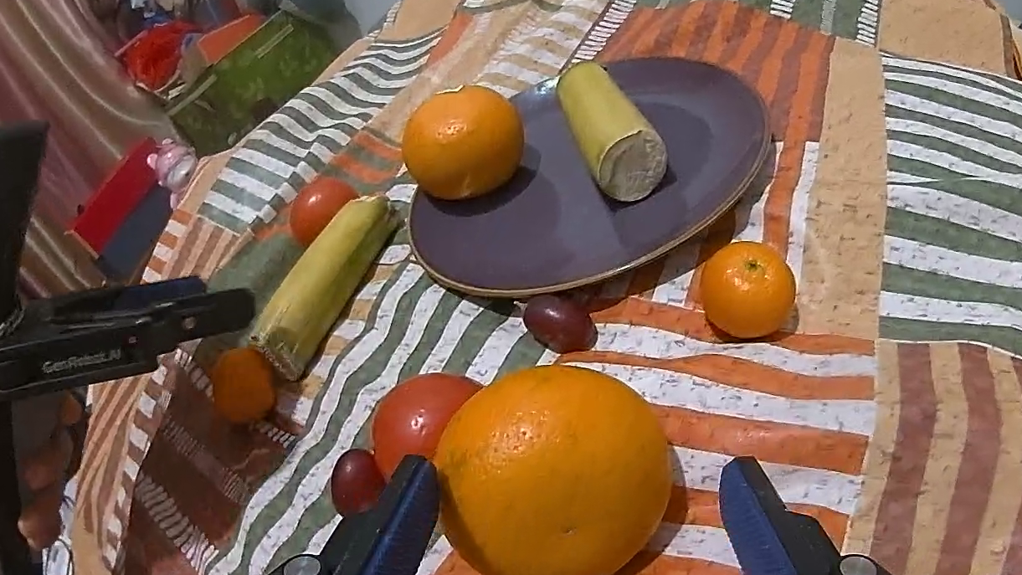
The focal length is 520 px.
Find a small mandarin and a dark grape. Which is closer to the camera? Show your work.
Small mandarin: at (748, 290), depth: about 16.3 cm
Dark grape: at (560, 321), depth: about 19.1 cm
Depths: 16.3 < 19.1
Closer: small mandarin
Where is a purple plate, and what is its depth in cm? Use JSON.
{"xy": [675, 120], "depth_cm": 25.0}
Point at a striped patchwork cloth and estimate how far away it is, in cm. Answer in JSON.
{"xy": [968, 288], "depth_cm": 16.2}
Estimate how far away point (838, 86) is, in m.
0.238
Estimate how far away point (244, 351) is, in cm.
21.4
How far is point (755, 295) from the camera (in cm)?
16.3
